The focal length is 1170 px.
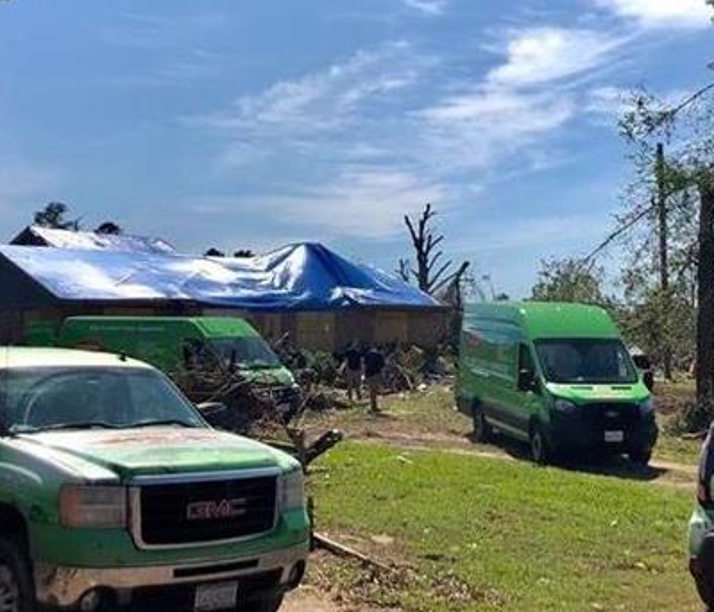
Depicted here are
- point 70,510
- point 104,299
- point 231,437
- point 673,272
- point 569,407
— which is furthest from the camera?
point 104,299

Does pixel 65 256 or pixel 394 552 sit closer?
pixel 394 552

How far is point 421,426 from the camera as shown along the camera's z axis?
24122 millimetres

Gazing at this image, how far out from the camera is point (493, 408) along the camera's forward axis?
2119 cm

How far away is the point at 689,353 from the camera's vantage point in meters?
27.2

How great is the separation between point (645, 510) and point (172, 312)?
19.6 metres

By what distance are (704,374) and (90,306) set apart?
1599 cm

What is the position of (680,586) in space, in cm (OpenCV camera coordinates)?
(285, 247, 1012)

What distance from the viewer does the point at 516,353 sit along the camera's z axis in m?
19.9

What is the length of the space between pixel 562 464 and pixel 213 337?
23.7 feet

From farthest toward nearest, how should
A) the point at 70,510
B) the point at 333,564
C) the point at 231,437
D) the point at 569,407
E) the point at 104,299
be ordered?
the point at 104,299 → the point at 569,407 → the point at 333,564 → the point at 231,437 → the point at 70,510

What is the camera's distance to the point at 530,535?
11.9 m

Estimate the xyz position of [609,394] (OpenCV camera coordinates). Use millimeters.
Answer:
(4028, 1417, 18457)

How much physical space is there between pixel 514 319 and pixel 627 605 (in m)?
11.0

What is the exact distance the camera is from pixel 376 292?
37.3 meters

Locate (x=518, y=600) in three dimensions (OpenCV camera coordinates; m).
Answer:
(1.26, 2.31, 9.10)

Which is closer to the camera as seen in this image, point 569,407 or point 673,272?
point 569,407

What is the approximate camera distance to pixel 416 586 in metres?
9.45

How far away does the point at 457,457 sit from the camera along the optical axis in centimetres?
1850

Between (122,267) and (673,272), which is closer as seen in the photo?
(673,272)

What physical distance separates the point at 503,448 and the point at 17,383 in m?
14.0

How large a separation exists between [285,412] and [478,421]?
410 cm

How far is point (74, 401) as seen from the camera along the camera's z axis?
807 centimetres
